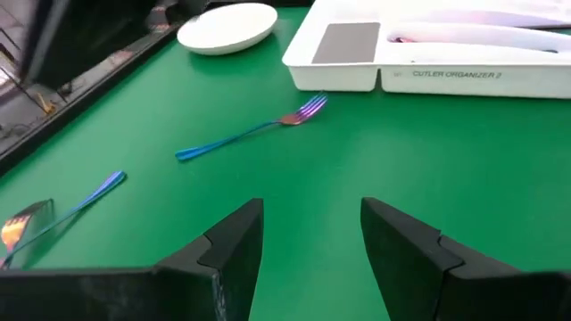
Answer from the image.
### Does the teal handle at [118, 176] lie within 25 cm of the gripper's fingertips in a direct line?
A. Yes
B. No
B

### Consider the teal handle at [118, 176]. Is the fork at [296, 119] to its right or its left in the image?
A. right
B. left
A

